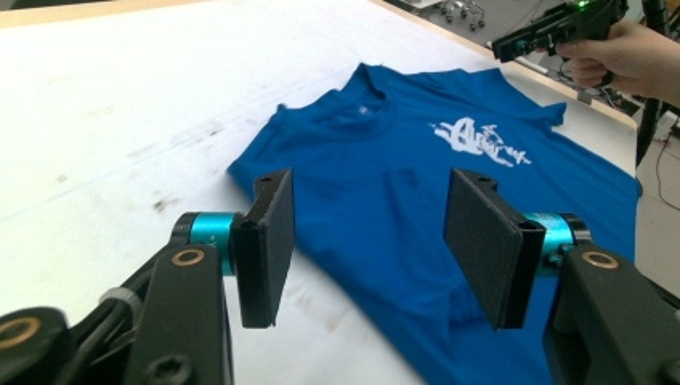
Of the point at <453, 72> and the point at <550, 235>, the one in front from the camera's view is the point at <550, 235>.
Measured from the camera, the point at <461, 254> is 10.5 centimetres away.
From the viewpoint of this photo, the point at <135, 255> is 17.7 centimetres away.
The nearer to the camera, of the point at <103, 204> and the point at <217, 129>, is the point at <103, 204>.
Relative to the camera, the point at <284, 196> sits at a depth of 9.9 centimetres.
